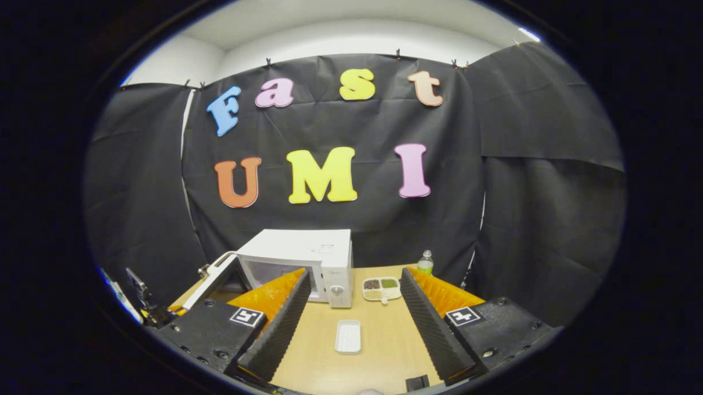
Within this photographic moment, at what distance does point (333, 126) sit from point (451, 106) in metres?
0.69

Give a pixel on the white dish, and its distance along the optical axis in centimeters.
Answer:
(348, 336), 39.8 centimeters

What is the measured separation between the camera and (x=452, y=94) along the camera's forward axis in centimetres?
79.0

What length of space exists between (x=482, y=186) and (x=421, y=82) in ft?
2.57

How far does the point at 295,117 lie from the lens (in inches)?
34.01

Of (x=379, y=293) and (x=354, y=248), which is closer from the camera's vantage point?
(x=379, y=293)

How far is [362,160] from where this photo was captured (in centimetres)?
91.0

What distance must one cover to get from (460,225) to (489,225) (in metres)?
0.20

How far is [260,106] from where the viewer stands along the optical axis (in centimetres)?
82.8

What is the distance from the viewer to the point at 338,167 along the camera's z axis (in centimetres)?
91.9

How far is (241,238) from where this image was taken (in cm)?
92.8

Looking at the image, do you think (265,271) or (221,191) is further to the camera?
(221,191)

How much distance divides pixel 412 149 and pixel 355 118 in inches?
13.59

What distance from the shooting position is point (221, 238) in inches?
36.28

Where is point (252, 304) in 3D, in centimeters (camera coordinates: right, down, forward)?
(-5.8, 7.1, 7.8)

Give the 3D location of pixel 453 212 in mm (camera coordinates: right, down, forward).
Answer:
(577, 95, 920)

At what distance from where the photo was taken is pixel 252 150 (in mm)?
870

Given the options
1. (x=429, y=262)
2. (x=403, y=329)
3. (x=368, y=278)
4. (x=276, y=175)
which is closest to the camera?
(x=403, y=329)
